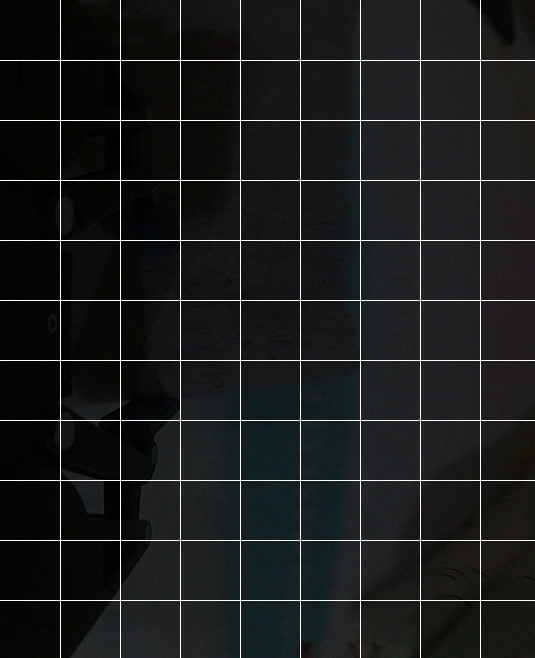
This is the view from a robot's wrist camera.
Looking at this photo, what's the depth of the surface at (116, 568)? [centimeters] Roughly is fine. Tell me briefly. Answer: In this image, the depth of the surface at (116, 568) is roughly 7 centimeters.
